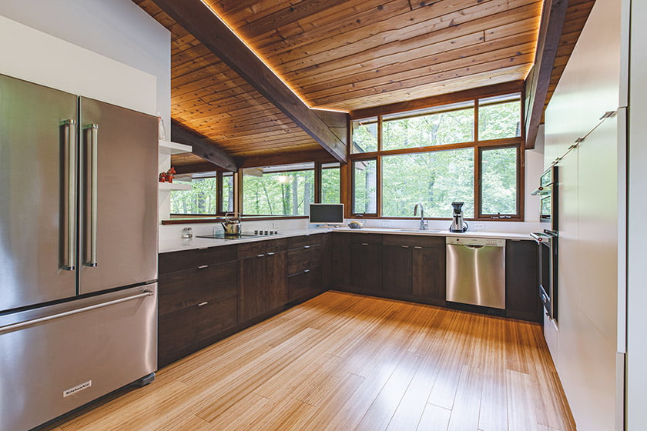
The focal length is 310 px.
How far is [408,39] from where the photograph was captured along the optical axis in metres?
3.16

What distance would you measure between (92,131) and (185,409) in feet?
5.71

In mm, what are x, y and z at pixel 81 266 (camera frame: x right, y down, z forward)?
(-1393, 295, 1759)

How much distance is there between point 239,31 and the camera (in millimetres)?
3221

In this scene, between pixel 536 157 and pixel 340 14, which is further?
pixel 536 157

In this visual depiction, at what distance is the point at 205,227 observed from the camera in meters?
3.35

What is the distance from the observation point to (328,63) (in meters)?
3.69

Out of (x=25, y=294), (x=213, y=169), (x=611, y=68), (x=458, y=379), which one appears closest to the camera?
(x=611, y=68)

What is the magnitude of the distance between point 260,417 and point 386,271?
9.16ft

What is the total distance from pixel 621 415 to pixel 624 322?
303mm

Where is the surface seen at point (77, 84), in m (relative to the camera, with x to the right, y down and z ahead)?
(-1.73, -0.92, 2.15)

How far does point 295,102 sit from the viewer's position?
426 centimetres

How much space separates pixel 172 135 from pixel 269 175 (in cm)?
198

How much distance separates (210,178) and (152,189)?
5383 millimetres

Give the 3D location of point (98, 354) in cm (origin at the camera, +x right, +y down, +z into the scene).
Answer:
(-136, 84, 185)

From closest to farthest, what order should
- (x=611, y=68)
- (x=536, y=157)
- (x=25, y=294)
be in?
1. (x=611, y=68)
2. (x=25, y=294)
3. (x=536, y=157)

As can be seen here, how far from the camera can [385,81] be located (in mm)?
4051

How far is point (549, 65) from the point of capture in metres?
2.62

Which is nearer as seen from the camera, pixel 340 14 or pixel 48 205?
pixel 48 205

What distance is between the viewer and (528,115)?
3.48 m

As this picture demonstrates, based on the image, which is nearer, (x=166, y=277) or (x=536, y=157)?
(x=166, y=277)

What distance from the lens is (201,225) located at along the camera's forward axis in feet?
10.8

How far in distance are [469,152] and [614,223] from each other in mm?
3620
